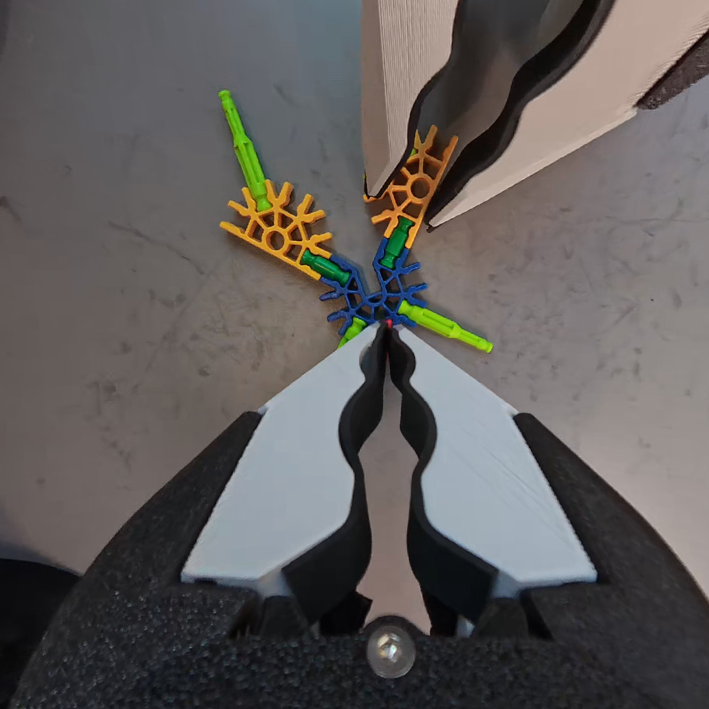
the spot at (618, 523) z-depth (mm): 67
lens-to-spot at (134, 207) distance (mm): 161
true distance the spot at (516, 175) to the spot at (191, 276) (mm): 115
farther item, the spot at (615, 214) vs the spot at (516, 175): spot at (615, 214)
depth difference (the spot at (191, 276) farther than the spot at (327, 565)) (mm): 96
